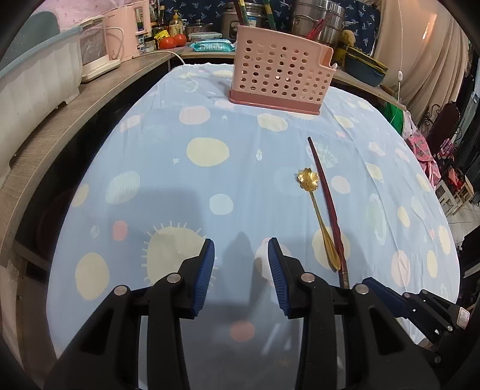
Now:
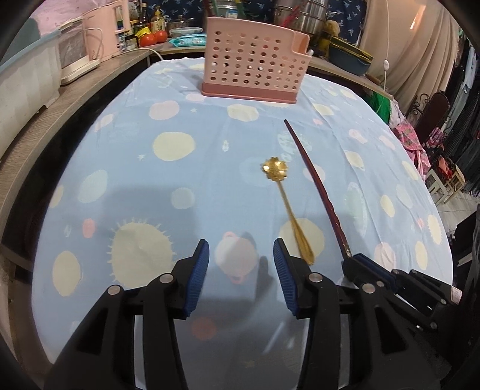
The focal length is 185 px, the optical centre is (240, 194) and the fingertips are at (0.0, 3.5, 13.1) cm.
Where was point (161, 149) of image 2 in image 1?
[196, 154]
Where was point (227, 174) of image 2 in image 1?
[263, 183]
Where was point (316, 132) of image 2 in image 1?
[340, 144]
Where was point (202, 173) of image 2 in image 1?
[238, 180]
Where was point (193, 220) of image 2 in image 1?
[232, 226]
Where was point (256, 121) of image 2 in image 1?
[285, 131]
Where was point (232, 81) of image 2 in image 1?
[260, 90]
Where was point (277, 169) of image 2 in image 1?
[310, 180]
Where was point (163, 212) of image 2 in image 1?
[201, 217]
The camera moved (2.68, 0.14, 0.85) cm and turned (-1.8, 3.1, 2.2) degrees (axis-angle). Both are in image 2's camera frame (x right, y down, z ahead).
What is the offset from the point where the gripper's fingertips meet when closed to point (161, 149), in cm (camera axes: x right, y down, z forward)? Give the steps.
Match in image 1: (196, 154)
Lens distortion: too large to triangulate
Depth ≈ 20.4 cm
Right of the camera ≈ -9.5 cm
Down from the camera ≈ -5.4 cm
From the fingertips = (right, down, depth) - fingertips = (-9.5, -5.4, 20.4) - (0.0, 3.5, 13.1) = (-9.5, -8.9, 7.3) cm
Would closing now pinch that exact spot? no
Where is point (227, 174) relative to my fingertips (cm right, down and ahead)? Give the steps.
Match in image 1: (263, 183)
Lens distortion: small
With the camera's turn undone = (263, 183) rotated by (1.8, -3.1, -2.2) degrees = (252, 177)
Parallax in x = 252 - 227 = 25 px
Pixels from centre = 252 - 240 = 12 px
Depth = (focal length · move right - pixels from centre · move ahead) / parallax = (185 · 2.68 - 12 · 0.85) / 25 = (495.8 - 10.2) / 25 = 485.6 / 25 = 19.4 cm
Right of the camera = (x - centre x) · depth / focal length = (227 - 240) · 19.4 / 185 = -1.4 cm
Down from the camera = (y - centre y) · depth / focal length = (174 - 194) · 19.4 / 185 = -2.1 cm
From the fingertips = (right, down, depth) - fingertips = (-1.4, -2.1, 19.4) - (0.0, 3.5, 13.1) = (-1.4, -5.6, 6.3) cm
Would closing now pinch that exact spot? no
